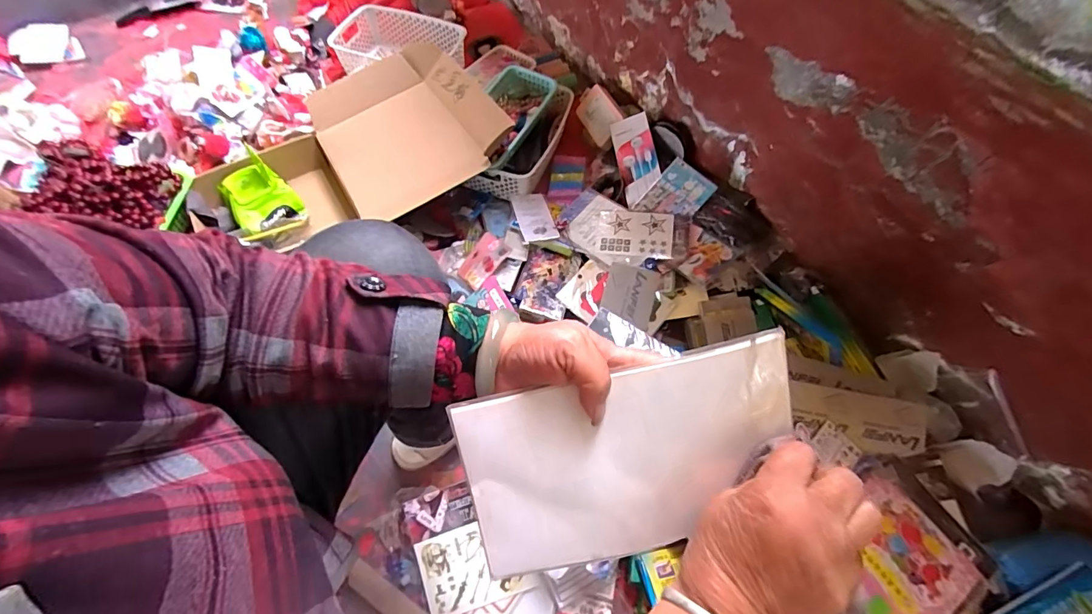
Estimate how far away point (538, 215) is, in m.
0.919
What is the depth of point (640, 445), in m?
0.304
